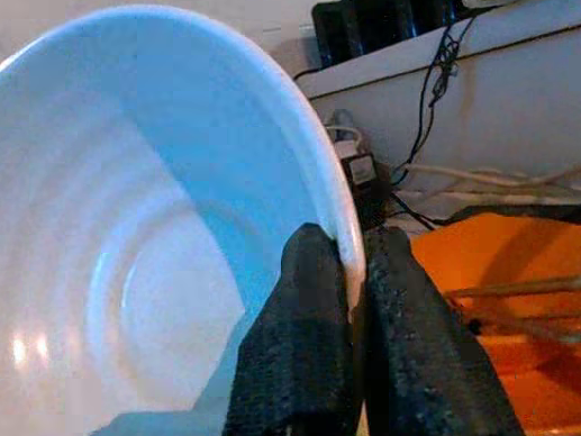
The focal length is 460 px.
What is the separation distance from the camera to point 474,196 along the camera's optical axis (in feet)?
1.70

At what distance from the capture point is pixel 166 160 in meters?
0.15

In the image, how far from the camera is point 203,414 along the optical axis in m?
0.14

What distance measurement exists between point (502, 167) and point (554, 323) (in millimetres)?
260

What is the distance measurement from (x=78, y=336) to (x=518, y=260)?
0.31 meters

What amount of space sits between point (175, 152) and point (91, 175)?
0.04m

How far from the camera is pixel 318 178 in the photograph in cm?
8.5

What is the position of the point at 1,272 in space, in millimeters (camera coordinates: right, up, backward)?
(-101, -19, -164)

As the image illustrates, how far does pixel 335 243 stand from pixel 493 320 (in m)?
0.26

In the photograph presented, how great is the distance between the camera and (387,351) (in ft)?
0.21

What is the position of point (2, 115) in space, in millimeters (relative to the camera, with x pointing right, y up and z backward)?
(-93, 33, -150)

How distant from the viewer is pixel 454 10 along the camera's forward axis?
544 mm

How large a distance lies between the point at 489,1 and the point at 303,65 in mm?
458

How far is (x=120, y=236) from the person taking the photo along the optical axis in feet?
0.53

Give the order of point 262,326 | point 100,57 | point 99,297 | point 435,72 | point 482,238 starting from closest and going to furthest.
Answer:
point 262,326 → point 100,57 → point 99,297 → point 482,238 → point 435,72

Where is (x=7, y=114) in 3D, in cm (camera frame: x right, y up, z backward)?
(-9.1, 3.4, -15.1)

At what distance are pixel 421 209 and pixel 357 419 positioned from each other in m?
0.55

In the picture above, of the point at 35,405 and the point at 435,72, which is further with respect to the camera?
the point at 435,72

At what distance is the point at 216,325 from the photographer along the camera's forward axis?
5.60 inches

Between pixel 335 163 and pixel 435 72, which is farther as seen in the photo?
pixel 435 72

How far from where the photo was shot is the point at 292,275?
0.242 feet

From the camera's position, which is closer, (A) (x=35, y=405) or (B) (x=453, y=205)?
(A) (x=35, y=405)

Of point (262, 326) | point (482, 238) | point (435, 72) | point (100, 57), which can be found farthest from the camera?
point (435, 72)
